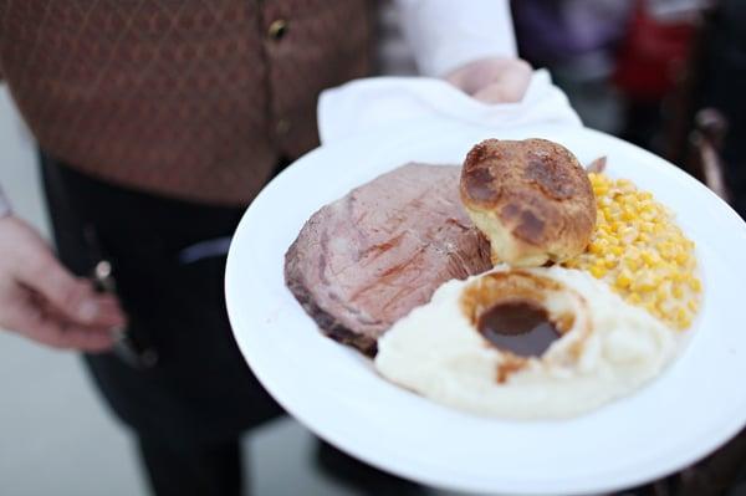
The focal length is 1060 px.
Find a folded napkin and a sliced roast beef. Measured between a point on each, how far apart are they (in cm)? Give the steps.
Folded napkin: at (433, 105), depth ≈ 61.3 cm
Sliced roast beef: at (382, 251), depth ≈ 53.8 cm
Offset across the image ≈ 9.0 cm
Depth offset = 61.3 - 53.8 = 7.5 cm
Total distance = √(offset across the image² + depth offset²) = √(9.0² + 7.5²) = 11.7 cm
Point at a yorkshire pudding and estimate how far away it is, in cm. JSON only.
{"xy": [529, 200], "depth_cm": 49.9}
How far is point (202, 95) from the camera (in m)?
0.628
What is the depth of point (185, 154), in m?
0.655
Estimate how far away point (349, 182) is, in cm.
57.2
